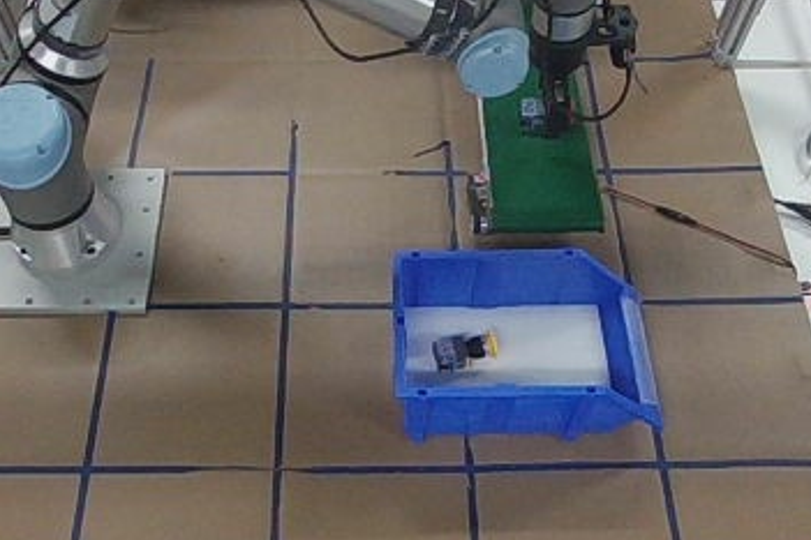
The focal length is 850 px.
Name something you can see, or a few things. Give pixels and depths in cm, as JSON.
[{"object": "red black conveyor wire", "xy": [678, 215], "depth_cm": 124.1}]
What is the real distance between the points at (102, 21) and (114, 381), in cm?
45.0
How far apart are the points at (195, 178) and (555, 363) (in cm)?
60.8
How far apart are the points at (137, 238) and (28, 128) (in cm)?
23.8
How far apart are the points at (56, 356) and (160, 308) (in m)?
0.152
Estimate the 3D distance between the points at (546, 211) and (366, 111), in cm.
36.2
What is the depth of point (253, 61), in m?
1.422
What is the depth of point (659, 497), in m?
1.039
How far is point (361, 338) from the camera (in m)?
1.154
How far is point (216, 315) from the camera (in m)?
1.178
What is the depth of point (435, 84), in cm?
139.0
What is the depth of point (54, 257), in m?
1.169
